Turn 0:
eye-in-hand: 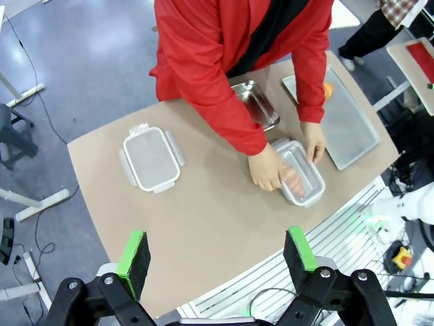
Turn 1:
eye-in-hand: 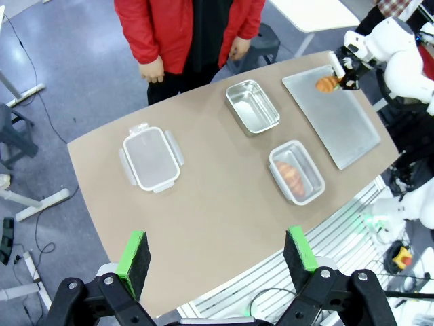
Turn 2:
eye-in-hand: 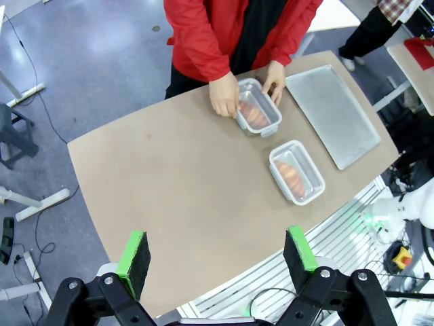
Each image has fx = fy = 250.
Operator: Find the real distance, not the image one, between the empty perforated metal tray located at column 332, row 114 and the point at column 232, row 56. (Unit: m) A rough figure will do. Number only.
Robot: 0.5
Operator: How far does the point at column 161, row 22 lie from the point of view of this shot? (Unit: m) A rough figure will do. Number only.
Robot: 2.0
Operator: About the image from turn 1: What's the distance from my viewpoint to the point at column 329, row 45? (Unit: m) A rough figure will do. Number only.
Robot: 2.3
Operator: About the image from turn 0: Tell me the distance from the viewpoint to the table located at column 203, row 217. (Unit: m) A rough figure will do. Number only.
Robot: 0.7
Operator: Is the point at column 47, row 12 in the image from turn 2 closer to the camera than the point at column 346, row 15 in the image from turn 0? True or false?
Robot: false
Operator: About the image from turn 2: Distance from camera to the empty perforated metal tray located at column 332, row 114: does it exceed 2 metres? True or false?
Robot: false
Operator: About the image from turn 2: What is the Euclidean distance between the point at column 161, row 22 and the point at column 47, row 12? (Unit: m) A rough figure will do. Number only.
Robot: 1.5
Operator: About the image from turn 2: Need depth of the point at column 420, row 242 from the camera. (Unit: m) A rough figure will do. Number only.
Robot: 0.9
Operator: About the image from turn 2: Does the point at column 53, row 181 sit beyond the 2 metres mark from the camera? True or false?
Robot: false
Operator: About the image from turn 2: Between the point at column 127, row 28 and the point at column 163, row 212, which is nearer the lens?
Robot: point at column 163, row 212
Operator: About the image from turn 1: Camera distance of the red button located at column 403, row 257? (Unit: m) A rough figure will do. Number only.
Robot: 0.8
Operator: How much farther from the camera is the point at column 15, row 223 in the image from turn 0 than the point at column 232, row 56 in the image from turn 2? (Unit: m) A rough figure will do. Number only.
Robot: 0.5
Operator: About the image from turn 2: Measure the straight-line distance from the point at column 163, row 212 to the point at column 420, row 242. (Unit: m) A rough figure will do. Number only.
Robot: 1.3
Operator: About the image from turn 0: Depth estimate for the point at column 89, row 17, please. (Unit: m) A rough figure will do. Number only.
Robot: 1.9
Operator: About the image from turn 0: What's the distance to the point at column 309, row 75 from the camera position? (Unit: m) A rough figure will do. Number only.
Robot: 0.7
